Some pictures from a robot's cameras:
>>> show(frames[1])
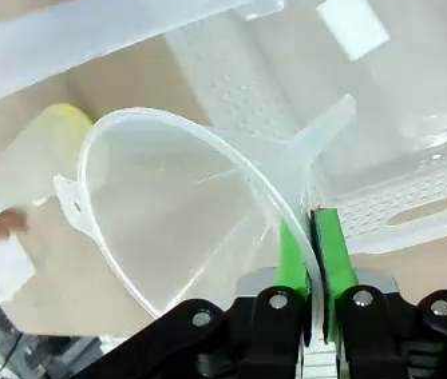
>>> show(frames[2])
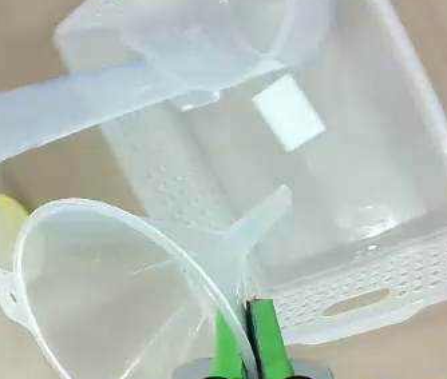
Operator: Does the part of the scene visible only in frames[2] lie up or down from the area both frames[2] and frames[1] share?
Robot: Up.
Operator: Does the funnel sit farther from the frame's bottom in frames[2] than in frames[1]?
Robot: No.
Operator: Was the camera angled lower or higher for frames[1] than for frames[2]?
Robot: Lower.
